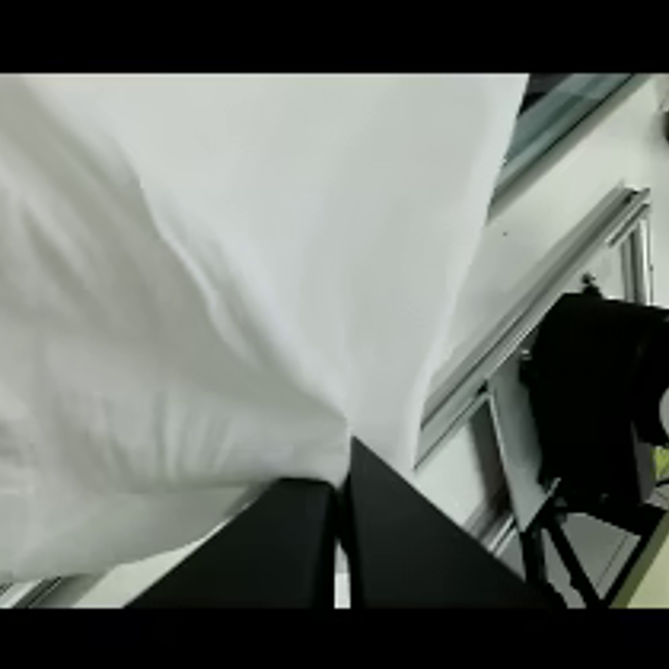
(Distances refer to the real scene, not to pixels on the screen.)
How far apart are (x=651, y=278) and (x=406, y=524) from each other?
0.594m

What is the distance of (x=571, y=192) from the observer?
22.65 inches

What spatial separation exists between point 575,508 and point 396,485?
499 millimetres

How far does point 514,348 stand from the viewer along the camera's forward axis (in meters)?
0.505

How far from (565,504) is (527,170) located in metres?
0.262

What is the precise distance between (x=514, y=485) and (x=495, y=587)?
1.483 feet

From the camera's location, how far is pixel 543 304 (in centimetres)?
53.5

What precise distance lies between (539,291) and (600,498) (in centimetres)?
16.1

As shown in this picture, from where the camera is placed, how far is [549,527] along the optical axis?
1.989 ft

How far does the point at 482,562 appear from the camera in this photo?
11.6 cm

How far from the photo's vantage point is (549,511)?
0.599 metres

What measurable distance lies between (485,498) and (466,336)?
131 millimetres

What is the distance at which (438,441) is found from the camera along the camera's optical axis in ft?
1.555

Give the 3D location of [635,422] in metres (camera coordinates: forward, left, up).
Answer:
(0.482, -0.189, -0.055)

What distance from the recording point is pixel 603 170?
60.6 cm

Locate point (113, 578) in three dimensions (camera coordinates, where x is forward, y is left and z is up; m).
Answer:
(0.303, 0.089, -0.098)

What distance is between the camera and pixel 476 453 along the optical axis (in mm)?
524

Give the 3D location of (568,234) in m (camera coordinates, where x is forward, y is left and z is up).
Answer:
(0.582, -0.176, 0.076)
